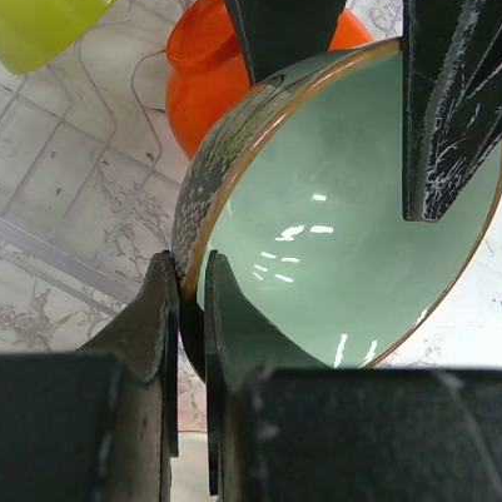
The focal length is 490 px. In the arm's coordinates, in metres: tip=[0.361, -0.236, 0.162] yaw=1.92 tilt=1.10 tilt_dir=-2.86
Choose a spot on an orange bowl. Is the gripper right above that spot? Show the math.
Orange bowl: at (208, 81)
Where the gripper would land: (197, 264)
Gap right in the image ≈ 0.010 m
Gap up in the image ≈ 0.084 m
Image right, in the arm's axes = (cos(yaw), sin(yaw)) = (cos(1.92), sin(1.92)) = (-0.342, 0.940)
Image up, in the arm's axes = (-sin(yaw), cos(yaw)) = (-0.940, -0.342)
Move = gap right × image right + gap up × image up = 0.010 × (-0.342, 0.940) + 0.084 × (-0.940, -0.342) = (-0.082, -0.019) m
New position = tip + move = (0.361, -0.236) + (-0.082, -0.019) = (0.279, -0.255) m
Length of the move = √((-0.082)² + (-0.019)²) = 0.084 m
Lined up (within 0.02 m)? 0.084 ≥ 0.02, so no
